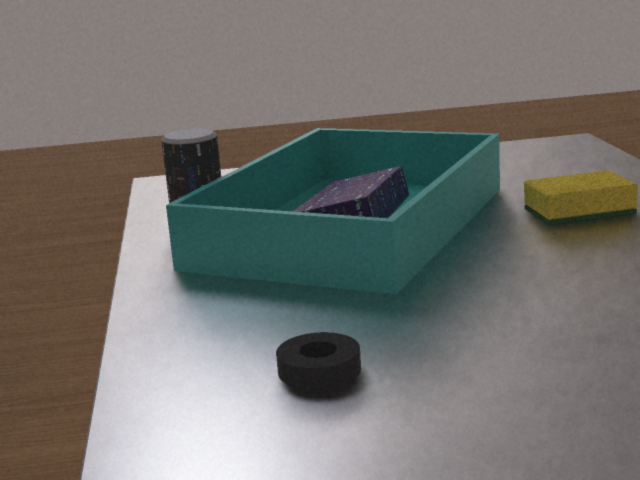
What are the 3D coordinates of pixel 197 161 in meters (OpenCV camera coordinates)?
(-0.143, -0.092, 1.150)

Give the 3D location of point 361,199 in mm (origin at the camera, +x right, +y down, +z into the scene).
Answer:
(43, -42, 1015)

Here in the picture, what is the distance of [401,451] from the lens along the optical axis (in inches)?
27.15

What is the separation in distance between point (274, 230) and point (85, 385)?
181.9 centimetres

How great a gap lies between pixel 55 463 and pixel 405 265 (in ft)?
5.14

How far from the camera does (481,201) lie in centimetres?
121.7

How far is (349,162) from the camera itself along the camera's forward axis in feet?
4.47

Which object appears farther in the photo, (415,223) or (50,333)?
(50,333)

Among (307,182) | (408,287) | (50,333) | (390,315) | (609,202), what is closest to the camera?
(390,315)

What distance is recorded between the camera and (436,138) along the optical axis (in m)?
1.30

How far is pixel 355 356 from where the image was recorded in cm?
79.8

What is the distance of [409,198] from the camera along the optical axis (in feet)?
4.17

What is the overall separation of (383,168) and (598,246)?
0.37 m

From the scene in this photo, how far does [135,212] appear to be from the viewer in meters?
1.31

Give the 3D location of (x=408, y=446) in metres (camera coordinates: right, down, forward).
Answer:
(0.062, 0.146, 0.695)

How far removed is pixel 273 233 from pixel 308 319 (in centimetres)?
12.2

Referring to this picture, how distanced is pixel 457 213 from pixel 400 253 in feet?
0.60

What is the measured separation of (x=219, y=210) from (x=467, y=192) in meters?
0.31

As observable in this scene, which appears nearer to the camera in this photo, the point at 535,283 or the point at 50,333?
the point at 535,283

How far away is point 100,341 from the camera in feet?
9.70

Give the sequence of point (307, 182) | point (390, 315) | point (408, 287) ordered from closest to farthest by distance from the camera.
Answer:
point (390, 315)
point (408, 287)
point (307, 182)

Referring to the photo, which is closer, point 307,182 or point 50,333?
point 307,182

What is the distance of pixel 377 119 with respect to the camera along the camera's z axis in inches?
227.33
